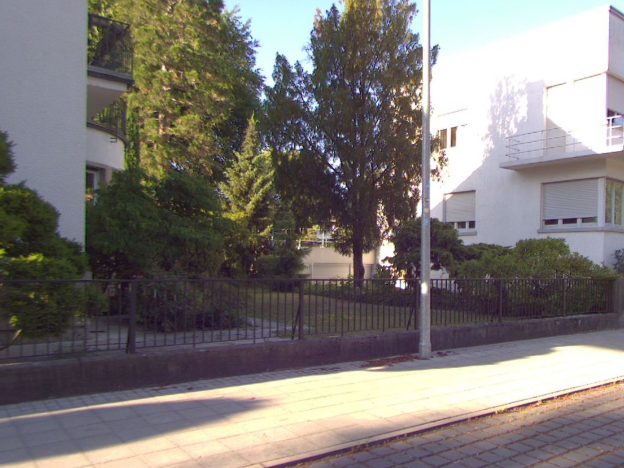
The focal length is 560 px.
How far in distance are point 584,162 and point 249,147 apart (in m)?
14.4

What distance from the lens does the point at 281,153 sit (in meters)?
15.7

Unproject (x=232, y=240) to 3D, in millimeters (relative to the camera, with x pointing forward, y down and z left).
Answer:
(23392, 259, 3171)

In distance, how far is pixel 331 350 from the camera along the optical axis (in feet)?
24.0

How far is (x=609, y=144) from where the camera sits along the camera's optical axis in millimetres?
16433

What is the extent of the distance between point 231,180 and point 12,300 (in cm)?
1901

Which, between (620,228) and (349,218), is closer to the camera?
(349,218)

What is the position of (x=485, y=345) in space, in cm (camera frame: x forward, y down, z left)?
(895, 176, -287)

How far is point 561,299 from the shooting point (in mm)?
11593

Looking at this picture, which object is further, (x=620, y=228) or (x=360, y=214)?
(x=620, y=228)

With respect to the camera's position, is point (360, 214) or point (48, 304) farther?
point (360, 214)

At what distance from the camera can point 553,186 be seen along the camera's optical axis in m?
19.1

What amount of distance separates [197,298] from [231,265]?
44.8 feet

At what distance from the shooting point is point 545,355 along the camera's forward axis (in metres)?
8.09

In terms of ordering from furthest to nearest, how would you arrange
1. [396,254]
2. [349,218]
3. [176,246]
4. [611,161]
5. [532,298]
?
1. [611,161]
2. [349,218]
3. [396,254]
4. [532,298]
5. [176,246]

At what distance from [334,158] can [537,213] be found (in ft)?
24.9

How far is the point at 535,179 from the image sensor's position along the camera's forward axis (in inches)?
772

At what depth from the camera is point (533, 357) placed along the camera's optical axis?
25.9ft

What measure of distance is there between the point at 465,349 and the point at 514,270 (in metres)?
4.39

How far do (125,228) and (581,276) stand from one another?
30.6ft

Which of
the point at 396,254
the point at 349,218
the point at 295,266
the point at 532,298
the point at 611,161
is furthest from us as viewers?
the point at 295,266

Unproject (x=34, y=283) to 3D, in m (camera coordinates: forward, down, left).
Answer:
(5.76, 0.48, 2.68)

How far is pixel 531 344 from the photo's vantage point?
29.7ft
